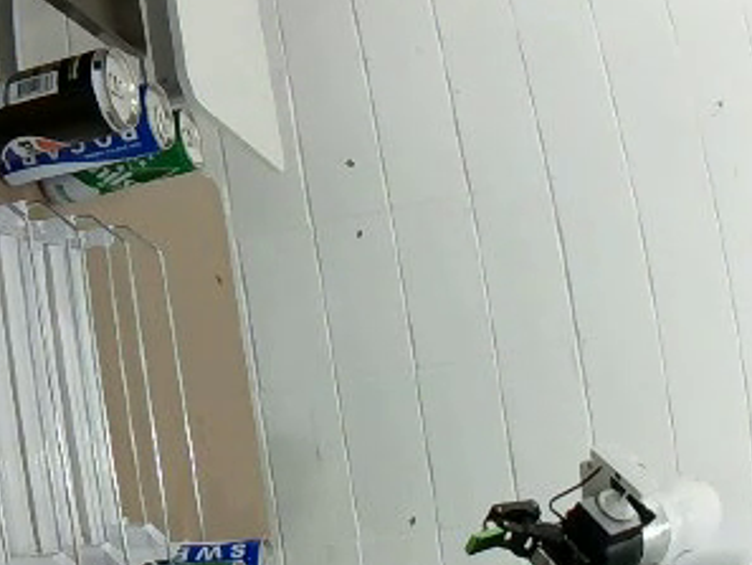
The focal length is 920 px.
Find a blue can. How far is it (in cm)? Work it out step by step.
Position in the image: (29, 160)
Endpoints: (7, 180), (170, 110)
Apparent size = sqrt((170 - 7)^2 + (180 - 110)^2) = 177 px
True size: about 13.2 cm
Distance from the camera = focal length * true size / apparent size = 920 * 13.2 / 177 = 68.6 cm
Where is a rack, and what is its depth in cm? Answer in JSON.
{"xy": [56, 300], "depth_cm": 71.5}
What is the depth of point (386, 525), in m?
2.119
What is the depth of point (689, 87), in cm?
197.8
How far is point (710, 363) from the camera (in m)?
1.947
